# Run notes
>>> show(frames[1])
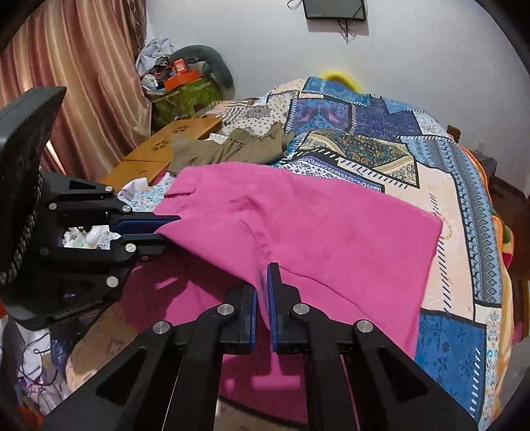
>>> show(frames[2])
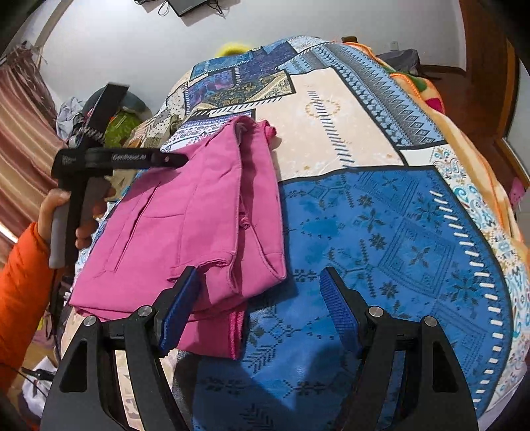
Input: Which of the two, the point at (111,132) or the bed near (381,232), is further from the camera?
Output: I'd go with the point at (111,132).
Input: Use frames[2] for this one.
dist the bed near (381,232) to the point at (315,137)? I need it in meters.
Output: ~0.144 m
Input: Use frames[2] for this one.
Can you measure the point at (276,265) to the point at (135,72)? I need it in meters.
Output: 1.860 m
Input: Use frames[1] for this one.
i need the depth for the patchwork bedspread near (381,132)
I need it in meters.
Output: The depth is 0.412 m.
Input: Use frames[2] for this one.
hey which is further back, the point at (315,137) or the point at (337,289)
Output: The point at (315,137) is farther.
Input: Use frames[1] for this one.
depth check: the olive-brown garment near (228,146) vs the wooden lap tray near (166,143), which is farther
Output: That would be the wooden lap tray.
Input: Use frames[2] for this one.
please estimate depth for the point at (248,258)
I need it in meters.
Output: About 0.119 m.
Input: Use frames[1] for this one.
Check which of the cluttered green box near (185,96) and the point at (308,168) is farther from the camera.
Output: That's the cluttered green box near (185,96).
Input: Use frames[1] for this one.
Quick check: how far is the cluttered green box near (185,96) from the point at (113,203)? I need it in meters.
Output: Straight line: 1.497 m.
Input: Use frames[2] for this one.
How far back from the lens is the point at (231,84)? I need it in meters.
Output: The camera is 0.528 m from the point at (231,84).
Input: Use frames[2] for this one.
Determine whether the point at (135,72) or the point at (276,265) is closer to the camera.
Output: Pretty sure it's the point at (276,265).
